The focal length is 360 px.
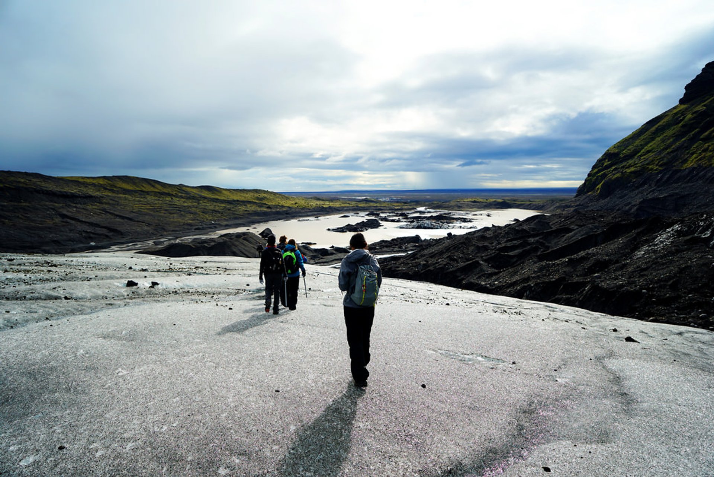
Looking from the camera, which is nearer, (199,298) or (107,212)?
(199,298)

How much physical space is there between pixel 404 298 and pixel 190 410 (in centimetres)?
1164

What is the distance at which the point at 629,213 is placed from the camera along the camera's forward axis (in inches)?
2514

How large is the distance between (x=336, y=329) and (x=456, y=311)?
514 cm

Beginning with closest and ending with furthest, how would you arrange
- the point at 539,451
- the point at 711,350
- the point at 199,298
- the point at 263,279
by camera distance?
the point at 539,451
the point at 711,350
the point at 199,298
the point at 263,279

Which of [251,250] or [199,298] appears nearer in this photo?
[199,298]

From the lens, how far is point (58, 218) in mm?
56844

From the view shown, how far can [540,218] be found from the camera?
37469 millimetres

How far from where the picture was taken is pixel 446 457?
4.61 meters

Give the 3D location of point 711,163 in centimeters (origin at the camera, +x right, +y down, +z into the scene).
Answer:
(6665, -1406, 6725)

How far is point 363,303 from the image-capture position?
5.81 meters

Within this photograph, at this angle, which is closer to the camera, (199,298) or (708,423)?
(708,423)

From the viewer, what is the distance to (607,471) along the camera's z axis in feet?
14.4

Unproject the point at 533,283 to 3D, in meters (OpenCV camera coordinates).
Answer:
(9.87, 2.49, 19.95)

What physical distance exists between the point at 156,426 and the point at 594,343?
9.77 metres

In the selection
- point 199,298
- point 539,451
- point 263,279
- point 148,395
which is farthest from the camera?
point 263,279

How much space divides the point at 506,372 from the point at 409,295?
10341 mm

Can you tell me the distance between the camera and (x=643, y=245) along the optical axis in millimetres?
19219

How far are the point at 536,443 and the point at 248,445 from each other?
3.90m

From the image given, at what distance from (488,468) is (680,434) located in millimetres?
3095

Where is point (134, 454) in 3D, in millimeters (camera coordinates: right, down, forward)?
(-2756, 2676, 4434)

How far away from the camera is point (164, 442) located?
466 cm

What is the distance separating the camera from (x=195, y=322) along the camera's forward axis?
376 inches
